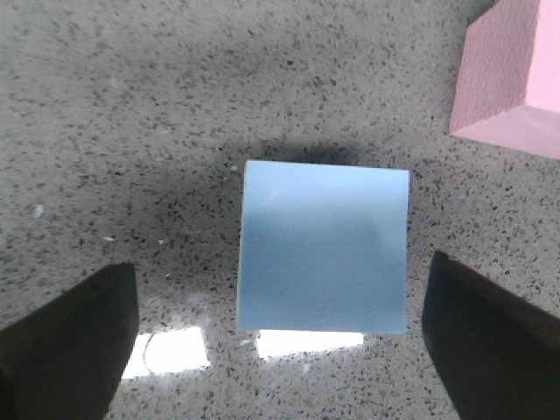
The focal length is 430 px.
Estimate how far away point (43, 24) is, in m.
0.21
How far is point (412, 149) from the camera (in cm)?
22.3
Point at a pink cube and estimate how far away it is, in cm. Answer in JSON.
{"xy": [513, 74], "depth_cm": 17.8}
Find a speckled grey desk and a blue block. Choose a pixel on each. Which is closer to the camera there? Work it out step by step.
Speckled grey desk: at (131, 131), depth ≈ 21.0 cm
Blue block: at (323, 248), depth ≈ 15.4 cm
Comparison: 15.4 < 21.0
Closer to the camera: blue block
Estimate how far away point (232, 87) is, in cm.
21.7
